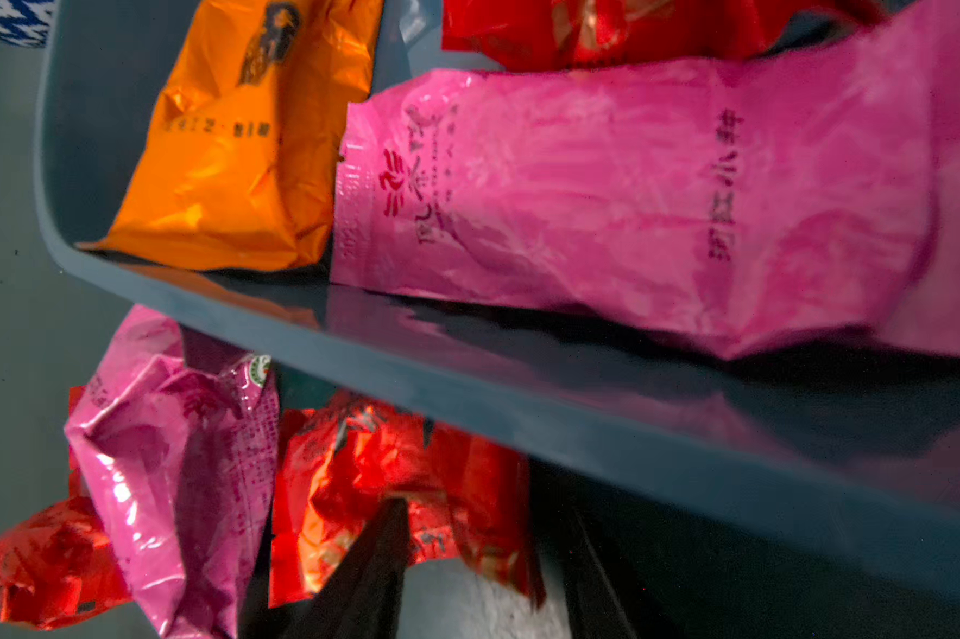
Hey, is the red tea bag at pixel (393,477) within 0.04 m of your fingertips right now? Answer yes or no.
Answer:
yes
